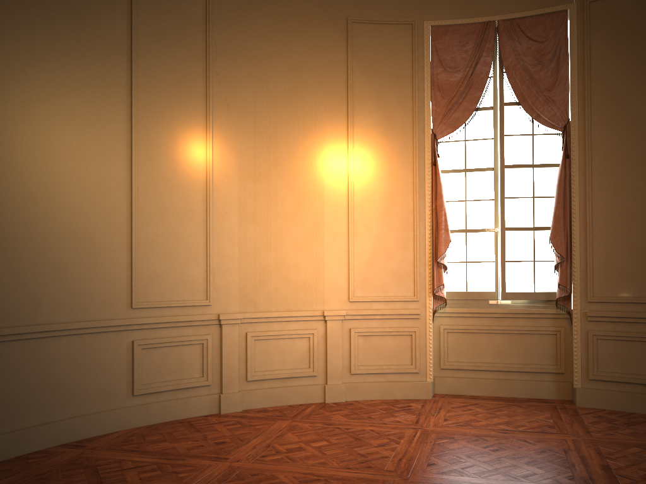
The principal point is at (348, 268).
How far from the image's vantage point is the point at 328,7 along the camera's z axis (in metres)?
5.51

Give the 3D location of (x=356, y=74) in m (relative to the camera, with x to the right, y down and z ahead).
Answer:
(0.08, -1.92, 5.55)

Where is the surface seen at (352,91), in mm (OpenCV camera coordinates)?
(41, -1754, 5545)

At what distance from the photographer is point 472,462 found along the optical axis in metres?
3.65

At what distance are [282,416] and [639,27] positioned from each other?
4.66 m

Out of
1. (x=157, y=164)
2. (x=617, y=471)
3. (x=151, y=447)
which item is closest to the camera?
(x=617, y=471)

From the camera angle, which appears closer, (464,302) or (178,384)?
(178,384)

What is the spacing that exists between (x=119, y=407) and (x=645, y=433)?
13.5 feet

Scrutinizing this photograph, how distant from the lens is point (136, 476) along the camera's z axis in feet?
11.2

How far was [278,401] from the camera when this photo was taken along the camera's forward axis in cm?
526

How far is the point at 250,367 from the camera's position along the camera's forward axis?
203 inches

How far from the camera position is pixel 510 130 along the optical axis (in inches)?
219

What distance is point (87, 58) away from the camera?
4.32 metres

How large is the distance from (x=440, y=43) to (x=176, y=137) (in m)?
2.75

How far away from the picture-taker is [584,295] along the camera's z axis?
517 centimetres

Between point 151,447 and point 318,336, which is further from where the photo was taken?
point 318,336

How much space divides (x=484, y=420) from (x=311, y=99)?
11.1 ft

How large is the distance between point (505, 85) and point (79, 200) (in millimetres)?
4048

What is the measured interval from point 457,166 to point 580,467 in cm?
324

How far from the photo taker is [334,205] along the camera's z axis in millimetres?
5488

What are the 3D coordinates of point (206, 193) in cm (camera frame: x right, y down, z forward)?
(-127, -67, 500)

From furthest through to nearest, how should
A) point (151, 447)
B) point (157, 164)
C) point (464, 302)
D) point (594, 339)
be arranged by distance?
point (464, 302)
point (594, 339)
point (157, 164)
point (151, 447)
